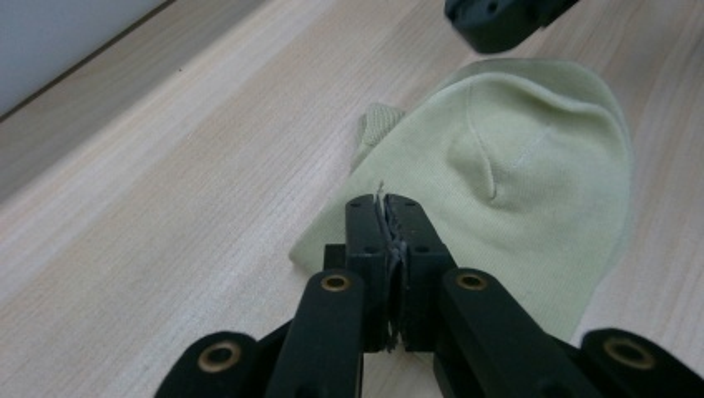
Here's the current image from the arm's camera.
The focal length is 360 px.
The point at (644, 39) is 0 millimeters above the work surface.
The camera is 120 millimeters above the work surface.
